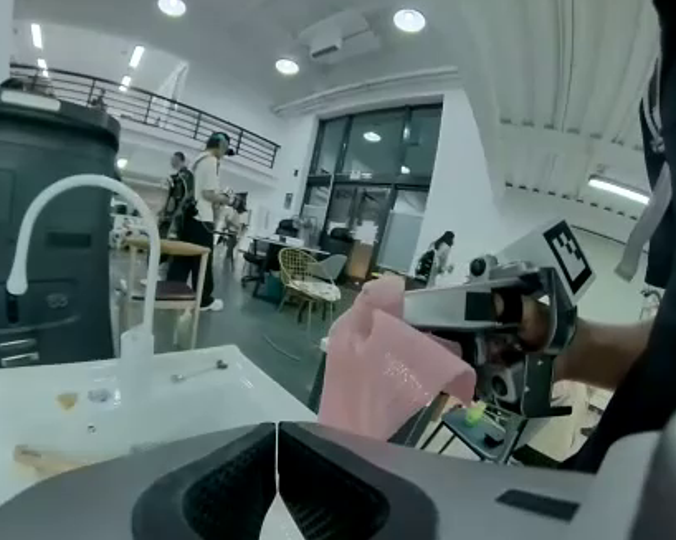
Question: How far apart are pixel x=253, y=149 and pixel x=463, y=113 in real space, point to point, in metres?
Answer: 4.97

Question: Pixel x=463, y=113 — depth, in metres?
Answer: 4.51

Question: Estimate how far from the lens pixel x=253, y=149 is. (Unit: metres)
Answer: 6.21

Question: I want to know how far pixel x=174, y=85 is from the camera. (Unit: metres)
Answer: 4.25

